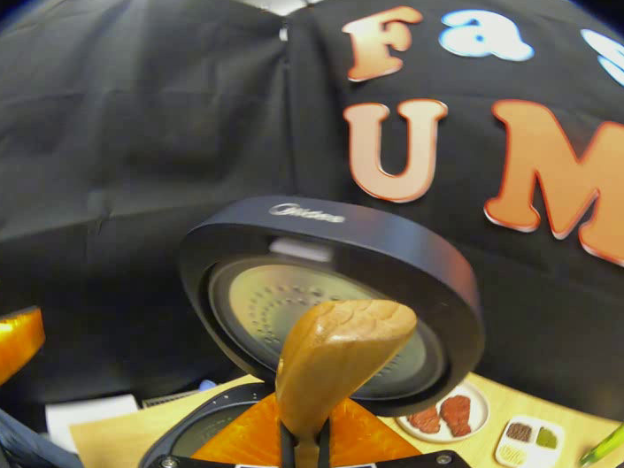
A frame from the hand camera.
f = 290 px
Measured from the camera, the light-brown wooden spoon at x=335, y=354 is 2.9 inches away.
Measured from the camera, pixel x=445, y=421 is 14.4 inches away.
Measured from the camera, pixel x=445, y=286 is 4.2 inches away.
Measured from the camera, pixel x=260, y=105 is 37.5 inches away.
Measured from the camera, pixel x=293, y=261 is 5.3 inches away.
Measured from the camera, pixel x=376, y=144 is 29.3 inches away.
